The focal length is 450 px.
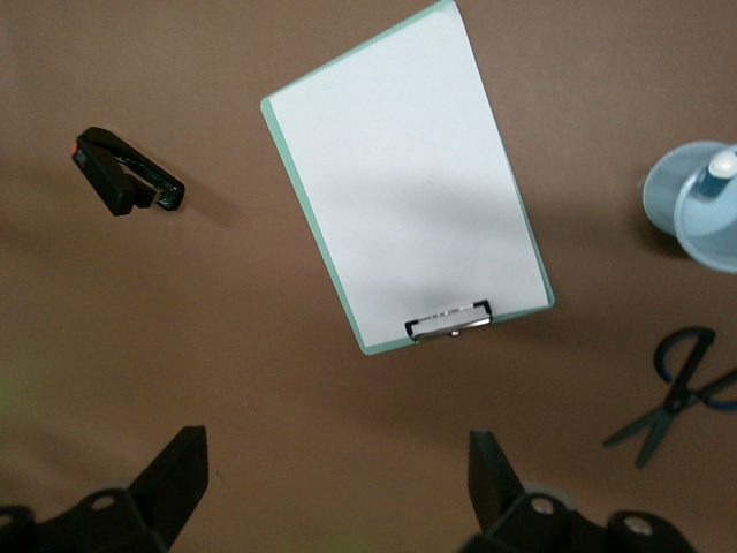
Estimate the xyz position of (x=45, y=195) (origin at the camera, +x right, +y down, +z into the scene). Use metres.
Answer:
(-0.454, -0.116, 0.614)

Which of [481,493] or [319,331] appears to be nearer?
[481,493]

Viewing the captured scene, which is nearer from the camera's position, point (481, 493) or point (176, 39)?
point (481, 493)

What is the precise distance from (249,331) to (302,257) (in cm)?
13.1

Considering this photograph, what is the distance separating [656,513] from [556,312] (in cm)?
24.9

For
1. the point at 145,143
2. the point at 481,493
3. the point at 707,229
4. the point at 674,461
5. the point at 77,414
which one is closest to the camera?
the point at 481,493

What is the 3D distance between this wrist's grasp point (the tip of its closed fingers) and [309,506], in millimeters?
536

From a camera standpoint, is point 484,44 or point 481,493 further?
point 484,44

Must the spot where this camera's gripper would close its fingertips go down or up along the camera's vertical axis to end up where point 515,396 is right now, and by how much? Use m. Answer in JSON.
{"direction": "down", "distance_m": 0.070}

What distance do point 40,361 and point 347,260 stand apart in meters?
0.575

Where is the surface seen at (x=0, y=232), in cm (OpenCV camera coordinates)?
(-55.6, -7.0, 66.2)

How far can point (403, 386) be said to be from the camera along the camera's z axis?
0.525 metres

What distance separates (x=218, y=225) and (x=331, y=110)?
199 millimetres

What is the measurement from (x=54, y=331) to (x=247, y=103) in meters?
0.492

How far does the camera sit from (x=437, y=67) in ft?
1.368

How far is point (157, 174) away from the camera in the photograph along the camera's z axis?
536 mm

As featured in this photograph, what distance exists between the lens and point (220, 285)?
22.24 inches

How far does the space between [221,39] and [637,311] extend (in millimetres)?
509

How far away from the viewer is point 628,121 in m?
0.384

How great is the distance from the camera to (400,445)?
54.9cm

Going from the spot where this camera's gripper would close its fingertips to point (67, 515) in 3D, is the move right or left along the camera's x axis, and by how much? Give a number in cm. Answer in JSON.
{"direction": "left", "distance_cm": 6.0}

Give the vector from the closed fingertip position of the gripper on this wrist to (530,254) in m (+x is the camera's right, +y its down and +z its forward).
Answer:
(0.167, -0.084, 0.273)

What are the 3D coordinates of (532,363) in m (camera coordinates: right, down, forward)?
(0.171, 0.090, 0.470)

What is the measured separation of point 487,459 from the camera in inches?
4.98

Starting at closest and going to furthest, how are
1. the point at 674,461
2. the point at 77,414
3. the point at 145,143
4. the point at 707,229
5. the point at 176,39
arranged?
1. the point at 707,229
2. the point at 674,461
3. the point at 176,39
4. the point at 145,143
5. the point at 77,414

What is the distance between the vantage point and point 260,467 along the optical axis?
632 mm

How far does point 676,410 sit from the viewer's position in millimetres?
431
